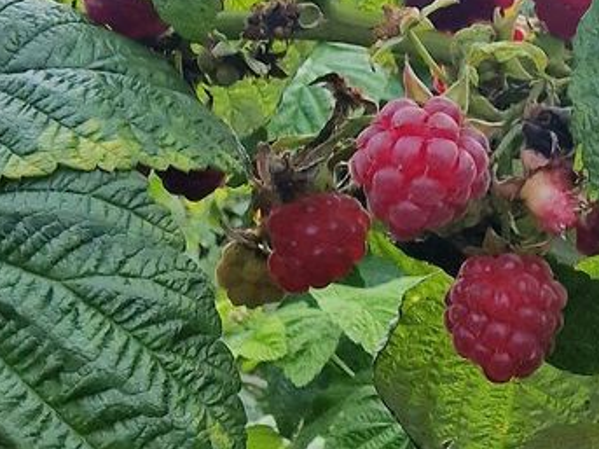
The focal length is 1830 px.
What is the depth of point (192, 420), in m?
0.267
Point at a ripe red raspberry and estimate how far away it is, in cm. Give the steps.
Location: (419, 165)
Edges: (386, 224), (454, 103)
Size in the image = √((454 − 386)² + (224 − 103)²) = 139 px
Actual size ≈ 2.1 cm
Distance = focal length × actual size / size in the image = 1830 × 2.1 / 139 = 27.6 cm
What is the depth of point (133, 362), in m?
0.268
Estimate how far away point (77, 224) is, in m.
0.276
